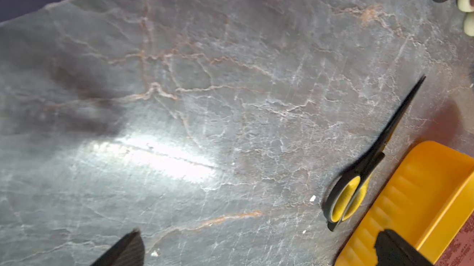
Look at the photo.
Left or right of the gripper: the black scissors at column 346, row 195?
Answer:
right
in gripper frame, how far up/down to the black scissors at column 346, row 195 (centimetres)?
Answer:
Move the gripper 10.1 centimetres down.
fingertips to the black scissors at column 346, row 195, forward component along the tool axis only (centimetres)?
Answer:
12.2 centimetres or so.
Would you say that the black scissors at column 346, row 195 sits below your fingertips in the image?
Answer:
No.
